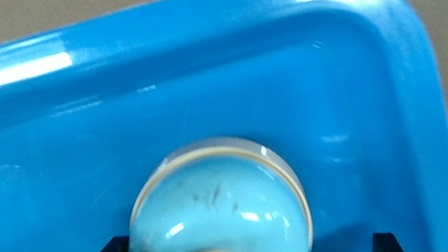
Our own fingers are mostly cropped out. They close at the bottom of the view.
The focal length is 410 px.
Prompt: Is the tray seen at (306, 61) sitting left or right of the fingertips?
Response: The tray seen at (306, 61)? right.

